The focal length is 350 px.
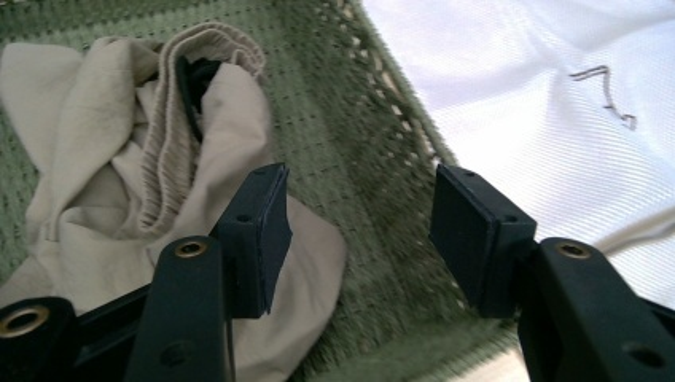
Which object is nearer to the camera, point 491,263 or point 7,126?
point 491,263

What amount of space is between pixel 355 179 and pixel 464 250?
0.609 ft

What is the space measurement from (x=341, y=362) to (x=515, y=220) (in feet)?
0.61

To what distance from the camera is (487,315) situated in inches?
3.29

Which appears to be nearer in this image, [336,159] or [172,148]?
[172,148]

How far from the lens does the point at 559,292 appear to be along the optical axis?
0.202 ft

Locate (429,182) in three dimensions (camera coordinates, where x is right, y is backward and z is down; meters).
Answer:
(0.046, -0.175, -0.005)

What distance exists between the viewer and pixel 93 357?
0.198 ft

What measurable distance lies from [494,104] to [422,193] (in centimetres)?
17.9

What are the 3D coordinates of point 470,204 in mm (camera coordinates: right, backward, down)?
(33, -86, 3)

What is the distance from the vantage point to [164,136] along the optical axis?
19.2 centimetres

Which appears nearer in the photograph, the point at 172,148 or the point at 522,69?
the point at 172,148

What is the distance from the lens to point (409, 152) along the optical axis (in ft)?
0.60

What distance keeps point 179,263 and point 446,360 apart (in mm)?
111

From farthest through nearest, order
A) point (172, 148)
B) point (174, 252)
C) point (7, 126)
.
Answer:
point (7, 126) → point (172, 148) → point (174, 252)

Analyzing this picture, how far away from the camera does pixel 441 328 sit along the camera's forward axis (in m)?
0.19

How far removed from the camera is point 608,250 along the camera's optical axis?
0.913 feet

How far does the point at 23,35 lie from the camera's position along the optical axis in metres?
0.29

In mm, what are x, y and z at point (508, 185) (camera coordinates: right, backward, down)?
(143, -287, -5)

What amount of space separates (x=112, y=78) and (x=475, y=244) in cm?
24.0

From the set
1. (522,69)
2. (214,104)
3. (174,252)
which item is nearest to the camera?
(174,252)

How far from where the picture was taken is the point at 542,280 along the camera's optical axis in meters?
0.07

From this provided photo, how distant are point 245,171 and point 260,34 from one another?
19.4 cm
